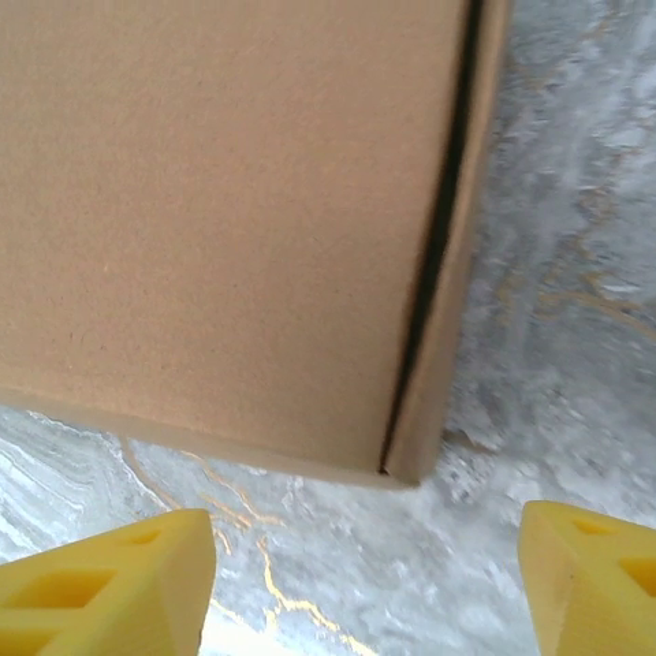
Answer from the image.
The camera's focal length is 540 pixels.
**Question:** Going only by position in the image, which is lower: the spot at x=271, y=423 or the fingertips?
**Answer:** The fingertips are lower in the image.

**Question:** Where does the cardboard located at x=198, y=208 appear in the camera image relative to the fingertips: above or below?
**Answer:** In the camera image, the cardboard located at x=198, y=208 is above the fingertips.

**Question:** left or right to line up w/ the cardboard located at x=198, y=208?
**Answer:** Left, no doubt.

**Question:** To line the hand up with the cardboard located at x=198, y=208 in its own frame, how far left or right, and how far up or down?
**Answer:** Move 43 millimeters left and 41 millimeters up.

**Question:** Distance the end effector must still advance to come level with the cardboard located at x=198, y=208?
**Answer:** 71 millimeters along the approach axis.

